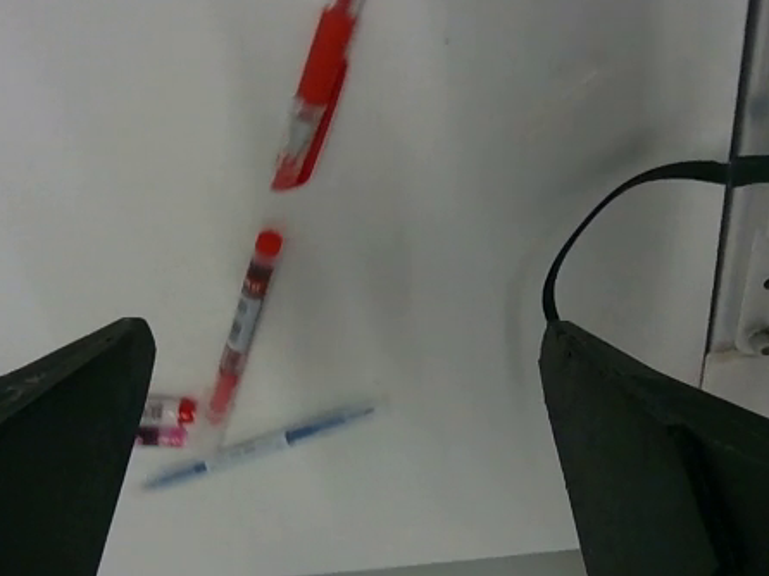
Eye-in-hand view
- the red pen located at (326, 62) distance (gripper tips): 9.5 cm
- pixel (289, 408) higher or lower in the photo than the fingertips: lower
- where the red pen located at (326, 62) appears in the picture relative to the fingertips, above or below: above
